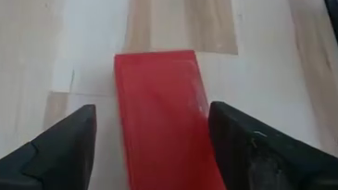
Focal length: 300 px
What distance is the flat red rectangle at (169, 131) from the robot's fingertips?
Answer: 0.7 centimeters
